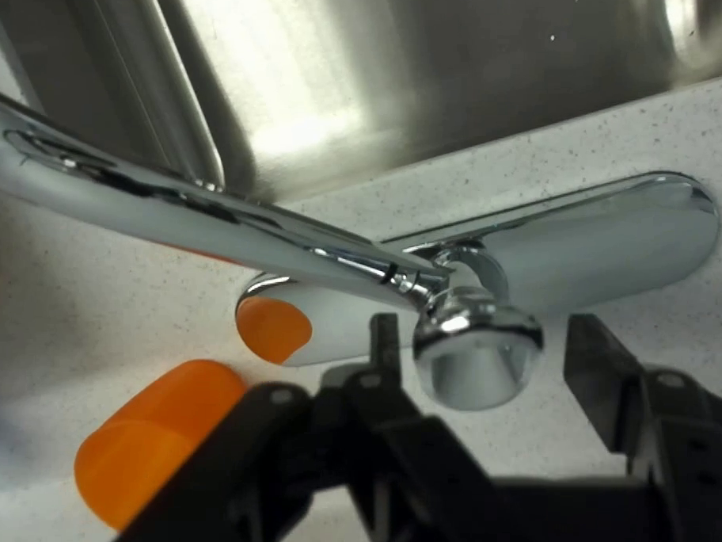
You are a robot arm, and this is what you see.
* **sensor-to-faucet handle at pixel (478, 364) distance (m):** 0.212
* **the long spout at pixel (124, 198) depth from viewpoint (m):** 0.180
* **range to point (518, 143) (m):** 0.282
* **the oblong chrome base plate at pixel (616, 234) z-depth (m):** 0.283
